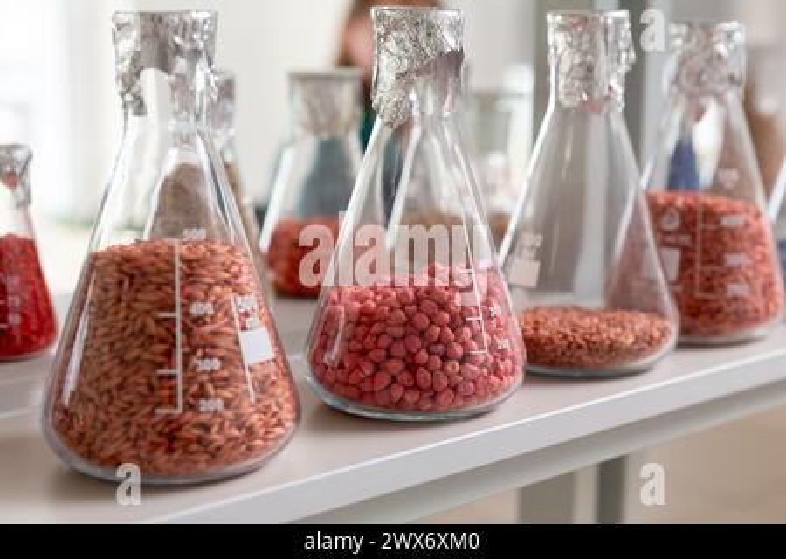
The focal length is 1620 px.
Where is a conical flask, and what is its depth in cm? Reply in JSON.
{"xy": [170, 289], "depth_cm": 64.0}
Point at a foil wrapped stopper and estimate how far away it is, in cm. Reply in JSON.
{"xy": [414, 56], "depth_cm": 70.6}
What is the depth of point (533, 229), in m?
0.825
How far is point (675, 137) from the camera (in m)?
0.889
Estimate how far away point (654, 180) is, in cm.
89.7
